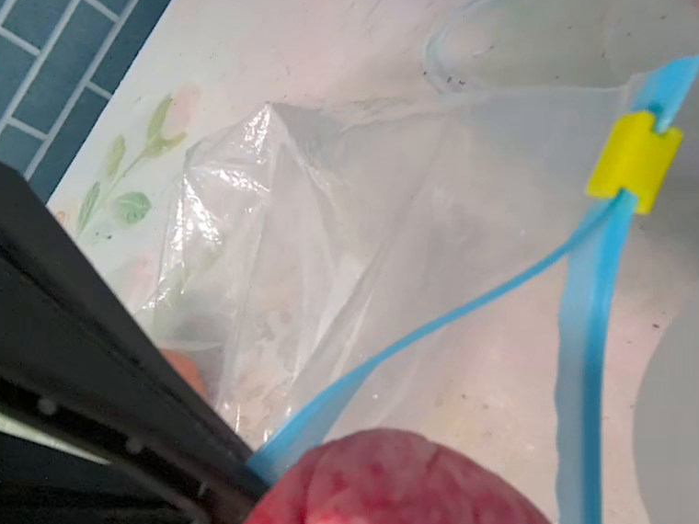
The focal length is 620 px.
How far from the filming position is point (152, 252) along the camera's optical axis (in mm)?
460

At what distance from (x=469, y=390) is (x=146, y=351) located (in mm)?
195

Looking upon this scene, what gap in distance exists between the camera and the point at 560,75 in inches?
11.70

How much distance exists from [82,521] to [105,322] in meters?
0.04

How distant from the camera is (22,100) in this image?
58.7 centimetres

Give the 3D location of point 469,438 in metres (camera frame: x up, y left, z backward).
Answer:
(-0.073, -0.053, -0.268)

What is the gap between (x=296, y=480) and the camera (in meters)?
0.08

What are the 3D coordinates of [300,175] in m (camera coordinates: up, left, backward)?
(0.048, 0.028, -0.385)

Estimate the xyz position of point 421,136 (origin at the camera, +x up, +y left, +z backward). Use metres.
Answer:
(0.063, -0.041, -0.337)

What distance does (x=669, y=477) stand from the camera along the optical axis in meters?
0.13

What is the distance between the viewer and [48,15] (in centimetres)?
56.8

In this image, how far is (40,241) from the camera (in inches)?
4.03

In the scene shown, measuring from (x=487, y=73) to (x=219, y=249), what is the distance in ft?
0.66

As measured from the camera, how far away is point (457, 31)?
0.35m

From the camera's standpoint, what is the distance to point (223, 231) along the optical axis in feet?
1.37

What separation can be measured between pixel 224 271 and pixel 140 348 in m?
0.30

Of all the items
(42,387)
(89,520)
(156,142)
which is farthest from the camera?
(156,142)

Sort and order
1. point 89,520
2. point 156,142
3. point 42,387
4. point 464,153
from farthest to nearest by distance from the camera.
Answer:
point 156,142
point 464,153
point 89,520
point 42,387

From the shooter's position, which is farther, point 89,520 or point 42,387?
point 89,520

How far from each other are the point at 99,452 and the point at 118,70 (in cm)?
59.0

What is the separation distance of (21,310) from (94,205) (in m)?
0.47

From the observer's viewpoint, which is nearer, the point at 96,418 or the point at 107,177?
the point at 96,418
